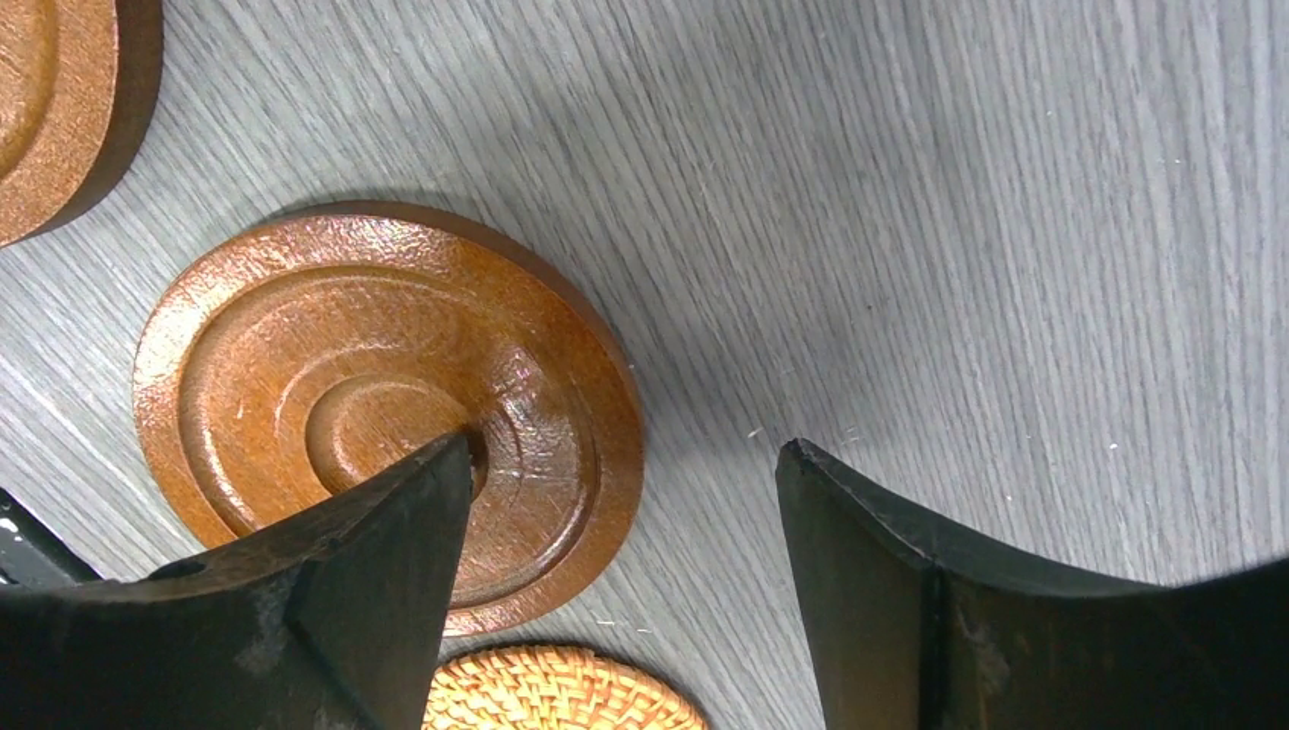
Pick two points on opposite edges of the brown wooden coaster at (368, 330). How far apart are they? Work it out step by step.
True size ~ 10.7 cm
Edge pixels: (153, 314), (639, 494)
Size in pixels = sqrt((639 - 153)**2 + (494 - 314)**2) = 518 px
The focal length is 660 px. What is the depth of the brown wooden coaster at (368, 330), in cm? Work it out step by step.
Depth = focal length * true size / size in pixels = 660 * 10.7 / 518 = 13.6 cm
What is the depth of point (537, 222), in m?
0.131
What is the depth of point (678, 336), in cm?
14.2
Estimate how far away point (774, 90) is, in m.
0.119
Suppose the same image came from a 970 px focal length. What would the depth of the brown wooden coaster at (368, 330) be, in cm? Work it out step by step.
Depth = focal length * true size / size in pixels = 970 * 10.7 / 518 = 20.0 cm
